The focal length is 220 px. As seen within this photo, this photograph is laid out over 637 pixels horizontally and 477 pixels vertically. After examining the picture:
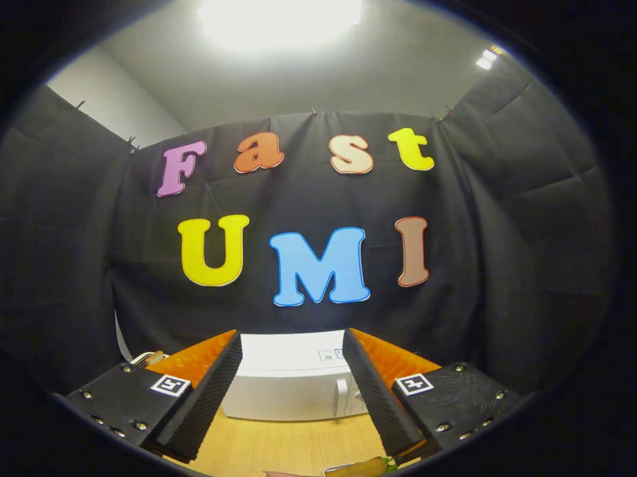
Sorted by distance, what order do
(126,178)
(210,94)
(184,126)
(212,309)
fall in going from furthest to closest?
1. (184,126)
2. (210,94)
3. (126,178)
4. (212,309)

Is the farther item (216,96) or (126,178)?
(216,96)

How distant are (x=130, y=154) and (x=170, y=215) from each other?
2.264 feet

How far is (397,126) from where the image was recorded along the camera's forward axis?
0.920 m

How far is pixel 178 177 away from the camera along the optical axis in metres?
0.830

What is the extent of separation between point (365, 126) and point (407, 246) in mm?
675

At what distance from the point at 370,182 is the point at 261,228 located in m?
0.476

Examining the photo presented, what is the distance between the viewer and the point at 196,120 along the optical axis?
203.3cm

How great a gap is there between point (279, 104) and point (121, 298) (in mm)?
2528

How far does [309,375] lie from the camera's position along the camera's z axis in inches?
15.05

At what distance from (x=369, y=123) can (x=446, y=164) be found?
0.435 meters

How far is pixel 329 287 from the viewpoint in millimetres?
740

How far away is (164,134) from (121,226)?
177.7 cm

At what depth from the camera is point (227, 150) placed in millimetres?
876

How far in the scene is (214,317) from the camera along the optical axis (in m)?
0.713

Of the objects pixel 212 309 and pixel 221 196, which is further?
pixel 221 196

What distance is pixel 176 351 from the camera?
2.197 ft

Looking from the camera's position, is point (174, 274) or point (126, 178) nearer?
point (174, 274)

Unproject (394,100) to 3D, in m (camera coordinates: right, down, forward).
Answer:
(0.905, -1.779, 1.858)

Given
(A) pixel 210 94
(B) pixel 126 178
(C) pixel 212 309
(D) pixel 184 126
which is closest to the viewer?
(C) pixel 212 309

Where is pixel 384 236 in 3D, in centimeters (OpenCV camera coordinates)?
(24.4, -1.1, 77.8)

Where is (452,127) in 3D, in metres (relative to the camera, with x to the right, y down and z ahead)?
(0.729, -0.673, 0.836)

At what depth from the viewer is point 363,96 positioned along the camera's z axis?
1.861m
